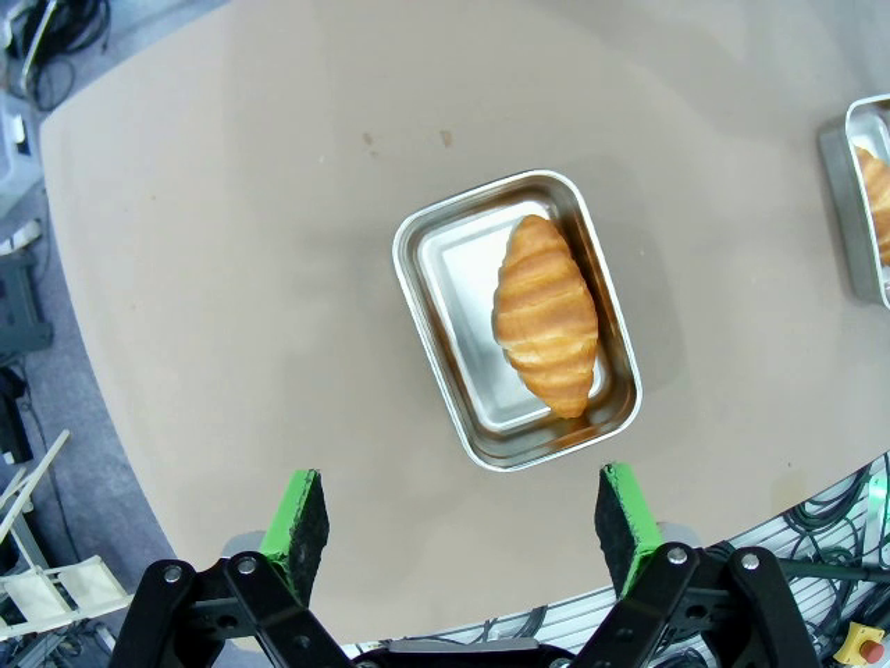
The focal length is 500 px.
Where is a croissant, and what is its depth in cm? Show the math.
Location: (545, 312)
Endpoints: (545, 220), (545, 402)
Span in pixels = 402 - 220 = 182 px
True span ≈ 12.7 cm
Depth = focal length * true span / span in pixels = 500 * 12.7 / 182 = 34.9 cm
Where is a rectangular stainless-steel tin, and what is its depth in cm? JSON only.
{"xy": [449, 247], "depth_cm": 36.4}
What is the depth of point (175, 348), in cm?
38.9
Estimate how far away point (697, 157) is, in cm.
34.1
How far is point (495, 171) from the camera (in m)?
0.352
